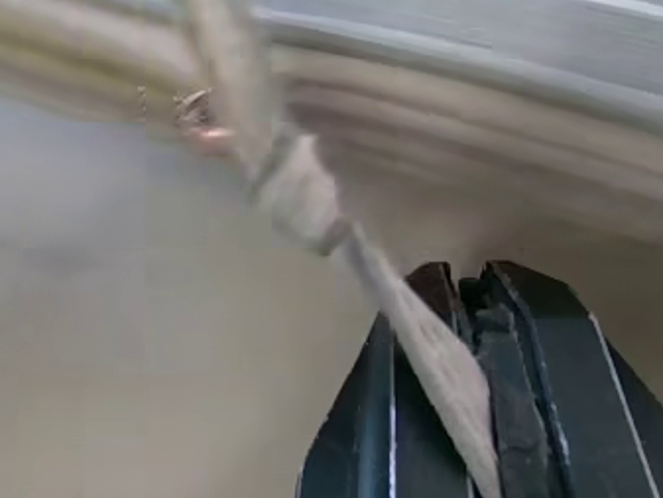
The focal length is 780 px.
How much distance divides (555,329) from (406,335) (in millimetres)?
14

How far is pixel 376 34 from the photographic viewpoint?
7.9 centimetres

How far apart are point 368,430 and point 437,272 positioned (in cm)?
1.7

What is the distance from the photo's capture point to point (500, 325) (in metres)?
0.072

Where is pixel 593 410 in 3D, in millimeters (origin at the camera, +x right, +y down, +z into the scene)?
(22, 13, 64)

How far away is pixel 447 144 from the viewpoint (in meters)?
0.080

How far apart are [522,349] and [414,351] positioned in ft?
0.035

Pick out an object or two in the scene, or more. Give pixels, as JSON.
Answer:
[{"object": "thin tan cord", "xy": [258, 148]}]

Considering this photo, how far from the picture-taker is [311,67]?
80mm

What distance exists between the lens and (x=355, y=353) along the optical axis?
8.9 cm

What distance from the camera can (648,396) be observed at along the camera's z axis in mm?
66

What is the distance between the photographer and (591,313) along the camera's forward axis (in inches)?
2.80

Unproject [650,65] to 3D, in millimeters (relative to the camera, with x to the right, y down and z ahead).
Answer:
(32, -18, 75)

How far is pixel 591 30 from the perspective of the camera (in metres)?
0.077
